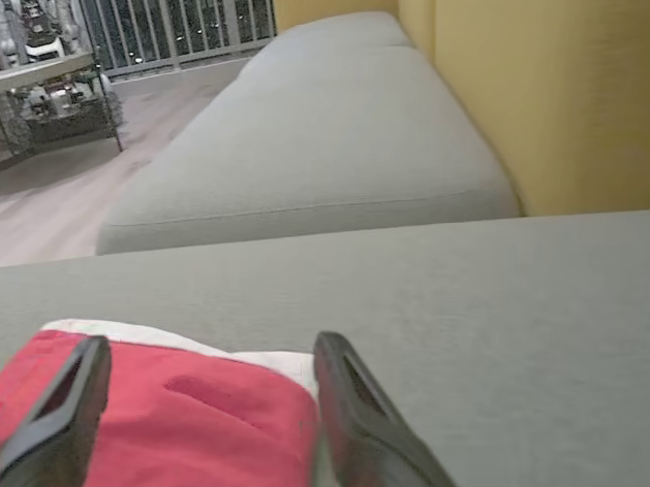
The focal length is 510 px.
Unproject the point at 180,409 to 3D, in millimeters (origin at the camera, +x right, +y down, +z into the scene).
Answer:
(-58, 68, 198)

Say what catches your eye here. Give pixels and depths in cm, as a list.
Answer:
- garment (182,471): 18.5 cm

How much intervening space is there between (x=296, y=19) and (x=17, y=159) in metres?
1.584

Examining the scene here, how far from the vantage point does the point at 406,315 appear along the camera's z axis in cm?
33.4

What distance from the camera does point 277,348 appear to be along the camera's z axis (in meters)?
0.311

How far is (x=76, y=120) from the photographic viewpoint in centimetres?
283.4

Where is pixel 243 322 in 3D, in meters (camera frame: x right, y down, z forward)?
(-0.054, 0.053, 0.340)

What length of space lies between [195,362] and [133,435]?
1.86 inches

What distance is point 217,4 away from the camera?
381.1 cm

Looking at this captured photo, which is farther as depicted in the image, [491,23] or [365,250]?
[491,23]

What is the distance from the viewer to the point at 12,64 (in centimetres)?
277.8

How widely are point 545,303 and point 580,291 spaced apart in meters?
0.027

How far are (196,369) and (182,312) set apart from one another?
14.7 centimetres

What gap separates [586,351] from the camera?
297 mm

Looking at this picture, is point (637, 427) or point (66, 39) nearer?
point (637, 427)

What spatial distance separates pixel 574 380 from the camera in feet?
0.909

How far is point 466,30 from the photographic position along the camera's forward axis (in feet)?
3.496

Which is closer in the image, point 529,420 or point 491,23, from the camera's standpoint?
point 529,420
